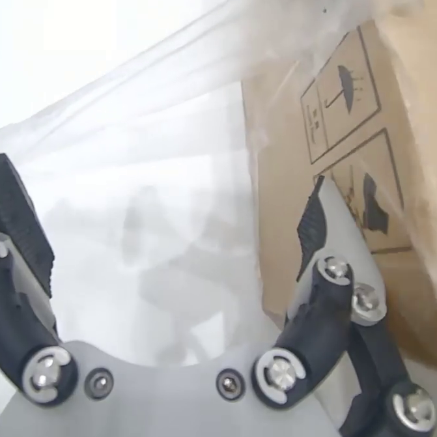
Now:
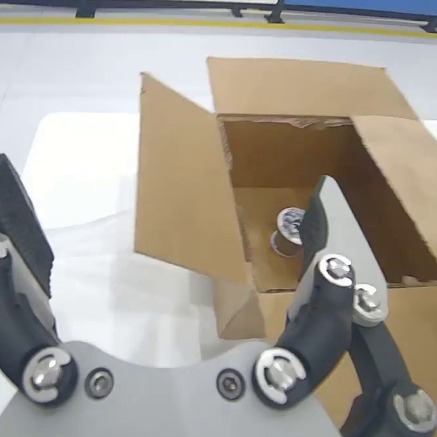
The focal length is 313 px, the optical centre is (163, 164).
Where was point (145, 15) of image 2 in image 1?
out of view
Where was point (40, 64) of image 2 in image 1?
out of view
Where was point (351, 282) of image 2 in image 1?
on the gripper
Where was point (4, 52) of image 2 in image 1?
out of view
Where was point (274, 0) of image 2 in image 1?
out of view
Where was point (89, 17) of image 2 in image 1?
out of view
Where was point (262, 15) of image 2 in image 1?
out of view
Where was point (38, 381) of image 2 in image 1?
on the gripper
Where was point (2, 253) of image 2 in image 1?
on the gripper
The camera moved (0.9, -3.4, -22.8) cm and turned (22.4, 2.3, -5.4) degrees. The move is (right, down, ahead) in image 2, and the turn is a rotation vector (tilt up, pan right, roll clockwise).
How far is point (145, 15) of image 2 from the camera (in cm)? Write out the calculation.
Same point in image 1: out of view, so can't triangulate
Depth ≈ 243.2 cm
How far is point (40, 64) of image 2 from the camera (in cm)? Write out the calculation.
Same point in image 1: out of view, so can't triangulate
Depth ≈ 187.9 cm
